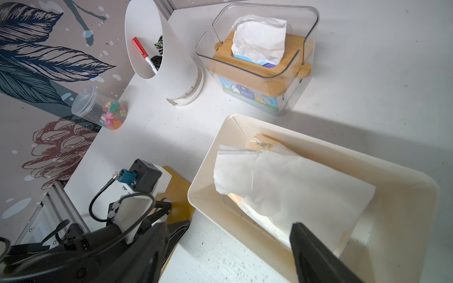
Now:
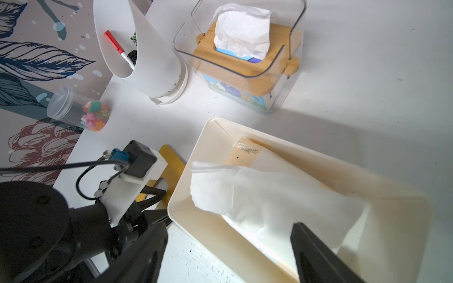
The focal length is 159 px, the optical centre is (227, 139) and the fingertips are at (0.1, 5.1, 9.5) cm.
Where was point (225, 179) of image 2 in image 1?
[246, 164]
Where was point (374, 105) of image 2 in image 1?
[380, 109]
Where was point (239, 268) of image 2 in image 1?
[256, 249]
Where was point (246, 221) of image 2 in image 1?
[264, 204]
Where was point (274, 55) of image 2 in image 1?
[289, 60]
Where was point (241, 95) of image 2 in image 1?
[255, 97]
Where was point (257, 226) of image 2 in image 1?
[274, 210]
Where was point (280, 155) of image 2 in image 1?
[294, 150]
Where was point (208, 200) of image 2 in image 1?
[230, 183]
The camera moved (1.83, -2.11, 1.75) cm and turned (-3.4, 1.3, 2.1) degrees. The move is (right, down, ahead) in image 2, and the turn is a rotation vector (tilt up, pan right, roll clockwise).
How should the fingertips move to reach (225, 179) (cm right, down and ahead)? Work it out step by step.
Same point in image 1: (246, 164)
Lens distortion: small
Corrected for the turn = (246, 164) rotated by (3.4, -1.3, -2.1) degrees = (243, 154)
Shift in y = 154 - 179 = -25 px
Pixels from centre = 154 - 139 = 15 px
Depth = (focal length * move down - pixels from centre * move ahead) / shift = (159 * (-2.11) - 15 * 1.75) / (-25) = (-335.49 - 26.25) / (-25) = -361.74 / (-25) = 14.5 cm
Right of the camera ≈ -0.2 cm
Down from the camera ≈ 3.4 cm
From the fingertips = (right, down, depth) - fingertips = (-0.2, 3.4, 14.5) - (0.1, 5.1, 9.5) = (-0.3, -1.7, 5.0) cm
If I closed now, would that point be between the fingertips? no
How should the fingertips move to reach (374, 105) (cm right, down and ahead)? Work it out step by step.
Same point in image 1: (380, 109)
Lens distortion: small
Corrected for the turn = (380, 109) rotated by (3.4, -1.3, -2.1) degrees = (374, 94)
Shift in y = 94 - 105 = -11 px
Pixels from centre = 94 - 139 = -45 px
Depth = (focal length * move down - pixels from centre * move ahead) / shift = (159 * (-2.11) - (-45) * 1.75) / (-11) = (-335.49 - (-78.75)) / (-11) = -256.74 / (-11) = 23.3 cm
Right of the camera ≈ 21.6 cm
Down from the camera ≈ -4.7 cm
From the fingertips = (right, down, depth) - fingertips = (21.6, -4.7, 23.3) - (0.1, 5.1, 9.5) = (21.5, -9.8, 13.8) cm
If I closed now, would that point be between the fingertips? no
